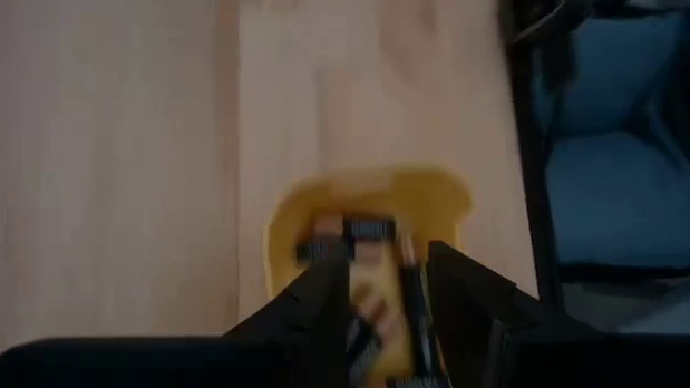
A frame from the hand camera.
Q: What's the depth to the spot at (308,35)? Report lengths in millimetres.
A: 232 mm
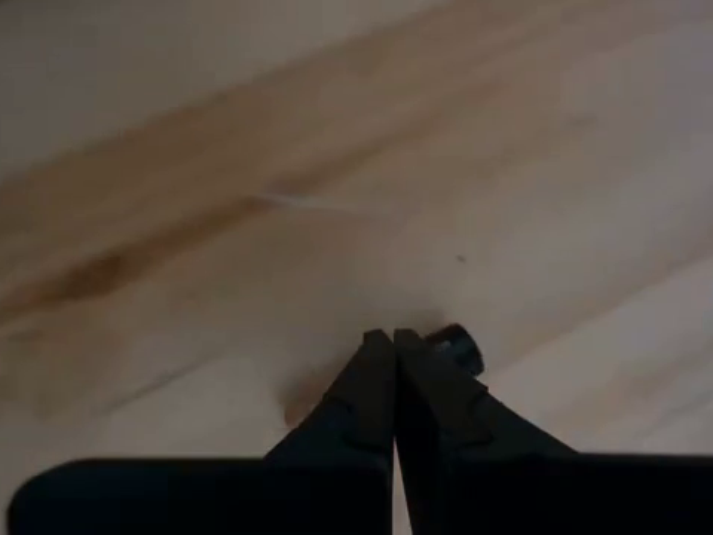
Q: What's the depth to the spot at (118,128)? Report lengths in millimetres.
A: 86 mm
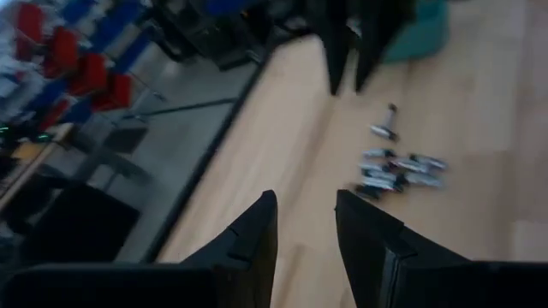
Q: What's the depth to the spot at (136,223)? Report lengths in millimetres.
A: 2379 mm
